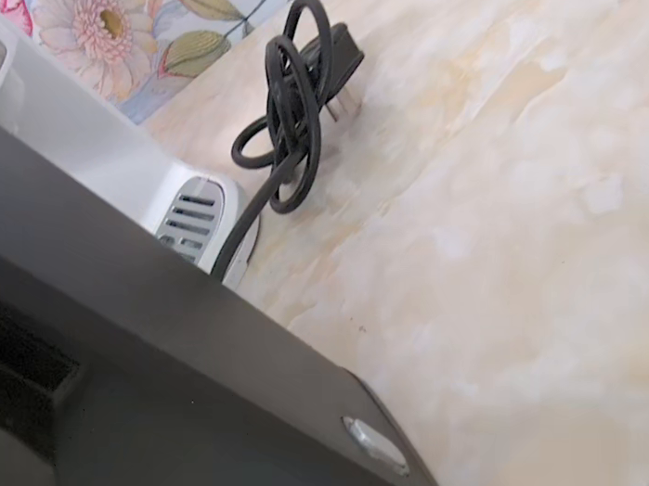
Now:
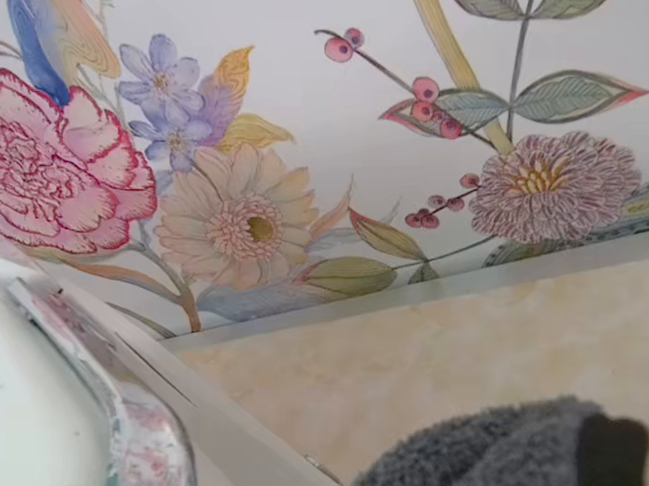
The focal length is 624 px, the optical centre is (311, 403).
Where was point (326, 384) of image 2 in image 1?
[177, 126]
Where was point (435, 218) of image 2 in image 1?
out of view
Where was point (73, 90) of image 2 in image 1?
out of view
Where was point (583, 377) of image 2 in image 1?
hidden
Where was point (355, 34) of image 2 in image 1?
out of view
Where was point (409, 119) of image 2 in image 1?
out of view
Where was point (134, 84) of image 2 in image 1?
out of view
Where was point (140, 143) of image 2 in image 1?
out of view
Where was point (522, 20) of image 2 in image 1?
out of view
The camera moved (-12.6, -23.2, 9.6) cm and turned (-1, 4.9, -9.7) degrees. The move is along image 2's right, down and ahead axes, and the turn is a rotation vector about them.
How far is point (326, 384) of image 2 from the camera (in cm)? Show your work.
Match in image 1: (177, 126)
Lens distortion: small, but non-square pixels can throw off triangulation
Depth ≈ 41.1 cm
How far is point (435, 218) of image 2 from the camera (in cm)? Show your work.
Match in image 1: out of view, so can't triangulate
Depth ≈ 38.7 cm
